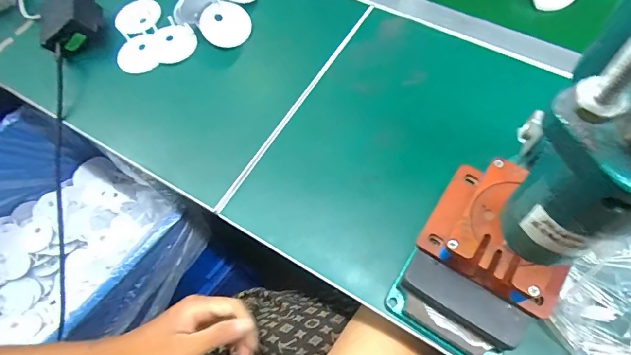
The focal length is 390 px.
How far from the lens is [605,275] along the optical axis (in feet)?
1.122

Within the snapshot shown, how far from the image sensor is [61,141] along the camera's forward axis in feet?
2.578

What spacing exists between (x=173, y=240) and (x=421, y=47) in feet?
1.537

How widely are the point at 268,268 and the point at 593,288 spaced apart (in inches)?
28.77

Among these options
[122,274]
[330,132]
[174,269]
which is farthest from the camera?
[174,269]

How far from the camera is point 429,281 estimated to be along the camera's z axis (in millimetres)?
313

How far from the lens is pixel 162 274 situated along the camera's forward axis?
0.637m

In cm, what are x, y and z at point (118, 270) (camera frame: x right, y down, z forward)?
(-28.1, 13.4, 57.6)

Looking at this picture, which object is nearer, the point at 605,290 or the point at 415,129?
the point at 605,290

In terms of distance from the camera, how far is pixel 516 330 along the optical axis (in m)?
0.292

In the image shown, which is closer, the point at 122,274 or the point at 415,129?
the point at 415,129

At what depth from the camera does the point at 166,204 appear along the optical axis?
2.055 ft

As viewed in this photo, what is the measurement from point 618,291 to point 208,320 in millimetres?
384

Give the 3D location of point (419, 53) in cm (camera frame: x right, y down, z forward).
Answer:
(13.6, -16.0, 49.4)

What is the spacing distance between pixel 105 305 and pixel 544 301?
0.567 m

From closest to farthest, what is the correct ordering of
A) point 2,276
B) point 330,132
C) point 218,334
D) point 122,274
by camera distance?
point 218,334
point 330,132
point 122,274
point 2,276

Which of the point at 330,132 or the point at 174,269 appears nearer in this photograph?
the point at 330,132

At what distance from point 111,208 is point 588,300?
2.737 ft

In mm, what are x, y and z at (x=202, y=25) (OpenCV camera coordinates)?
(-140, -190, 499)

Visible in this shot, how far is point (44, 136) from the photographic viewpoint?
0.754 meters

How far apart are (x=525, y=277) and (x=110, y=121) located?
0.614 m

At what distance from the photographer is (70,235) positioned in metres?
0.807

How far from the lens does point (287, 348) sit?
0.486 meters
